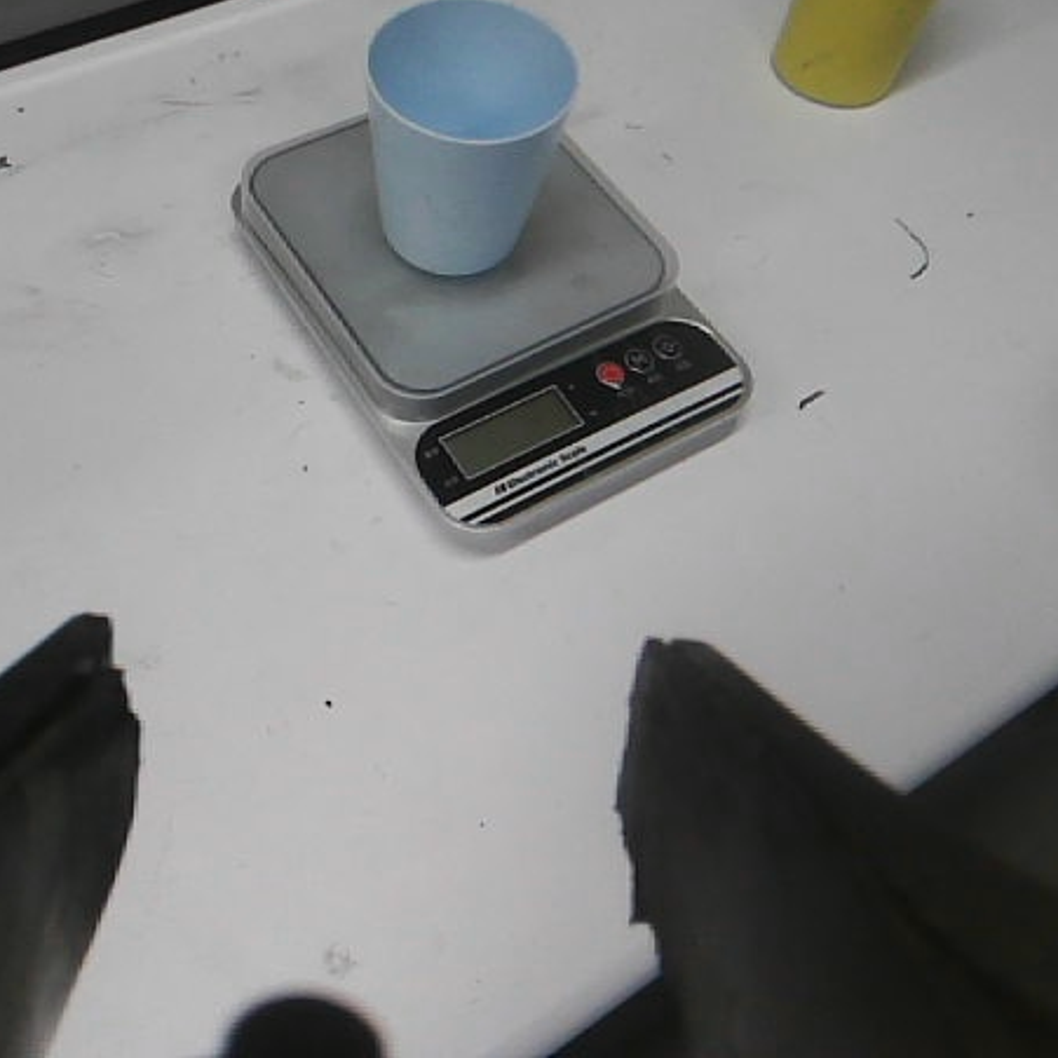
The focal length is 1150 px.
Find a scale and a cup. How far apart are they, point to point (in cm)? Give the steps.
Scale: at (529, 388), depth ≈ 45.2 cm
Cup: at (472, 73), depth ≈ 43.3 cm
Difference in the image plane ≈ 11.9 cm
Depth difference = 45.2 - 43.3 = 1.9 cm
Straight-line distance = √(difference in the image plane² + depth difference²) = √(11.9² + 1.9²) = 12.1 cm
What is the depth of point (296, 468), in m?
0.451
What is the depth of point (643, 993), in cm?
35.4
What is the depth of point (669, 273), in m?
0.473
